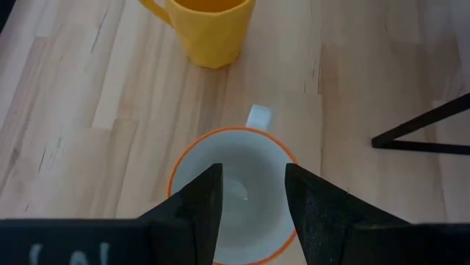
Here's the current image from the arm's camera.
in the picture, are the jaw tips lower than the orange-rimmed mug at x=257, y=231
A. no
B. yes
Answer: A
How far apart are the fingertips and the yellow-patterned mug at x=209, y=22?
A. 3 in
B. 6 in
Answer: B
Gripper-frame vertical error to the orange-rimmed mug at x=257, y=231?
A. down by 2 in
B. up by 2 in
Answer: A
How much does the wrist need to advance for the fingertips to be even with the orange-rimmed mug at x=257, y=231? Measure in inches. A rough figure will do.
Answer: 1 in
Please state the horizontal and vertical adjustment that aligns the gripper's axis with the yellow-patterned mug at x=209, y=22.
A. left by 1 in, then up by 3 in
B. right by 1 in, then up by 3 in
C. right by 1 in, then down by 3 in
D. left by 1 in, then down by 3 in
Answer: A
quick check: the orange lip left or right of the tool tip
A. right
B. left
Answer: A
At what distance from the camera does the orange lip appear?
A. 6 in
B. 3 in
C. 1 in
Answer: A
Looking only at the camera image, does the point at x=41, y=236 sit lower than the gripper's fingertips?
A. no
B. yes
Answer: B
